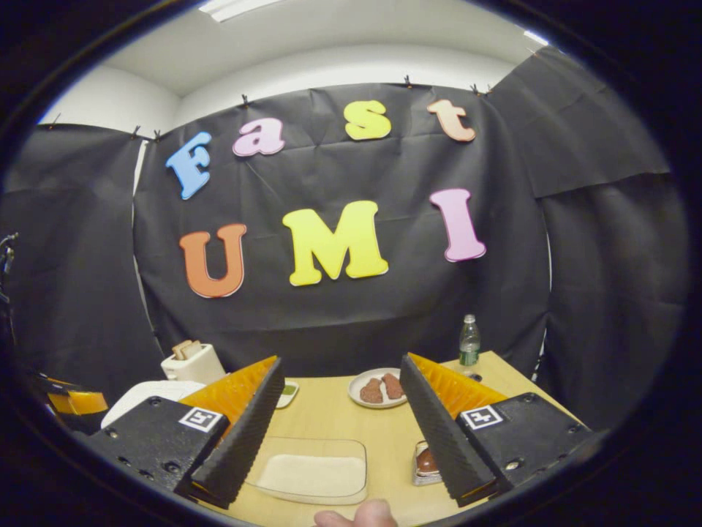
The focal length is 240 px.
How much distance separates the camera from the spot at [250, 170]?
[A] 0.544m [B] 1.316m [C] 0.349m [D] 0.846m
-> [D] 0.846m
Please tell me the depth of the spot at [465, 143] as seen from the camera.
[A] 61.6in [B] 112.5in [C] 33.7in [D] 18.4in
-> [C] 33.7in
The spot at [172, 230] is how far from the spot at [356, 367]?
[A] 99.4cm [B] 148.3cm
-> [A] 99.4cm
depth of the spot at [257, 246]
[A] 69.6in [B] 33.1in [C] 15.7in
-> [B] 33.1in
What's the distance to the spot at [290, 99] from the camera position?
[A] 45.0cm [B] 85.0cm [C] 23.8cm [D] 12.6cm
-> [B] 85.0cm
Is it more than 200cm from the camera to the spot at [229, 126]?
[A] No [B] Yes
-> [A] No
